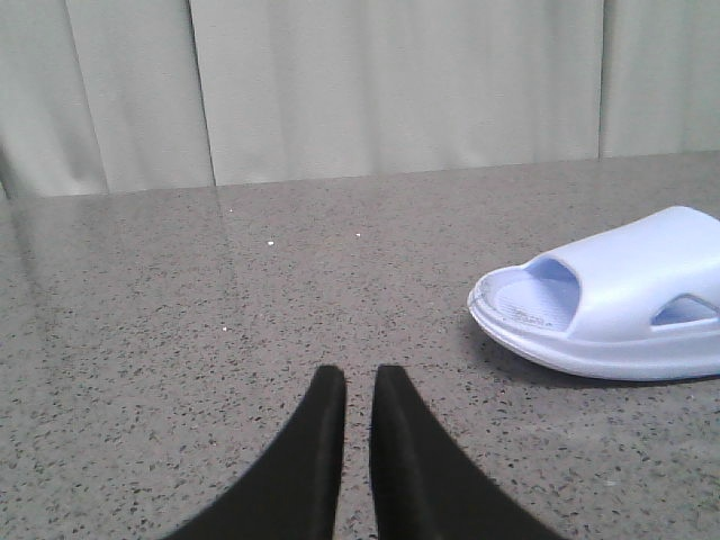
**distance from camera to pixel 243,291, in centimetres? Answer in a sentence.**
Pixel 243,291 appears at a camera distance of 37.9 cm.

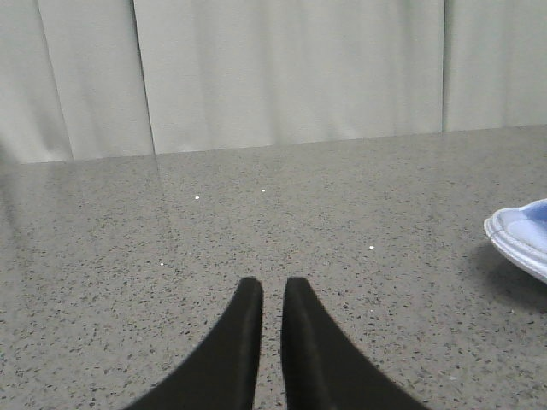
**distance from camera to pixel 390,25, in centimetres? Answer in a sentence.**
Pixel 390,25 appears at a camera distance of 60.1 cm.

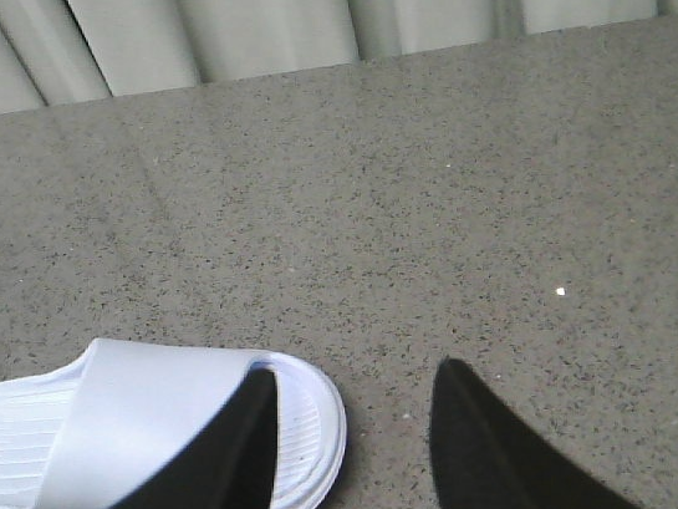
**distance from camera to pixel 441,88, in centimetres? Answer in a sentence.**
Pixel 441,88 appears at a camera distance of 54.7 cm.

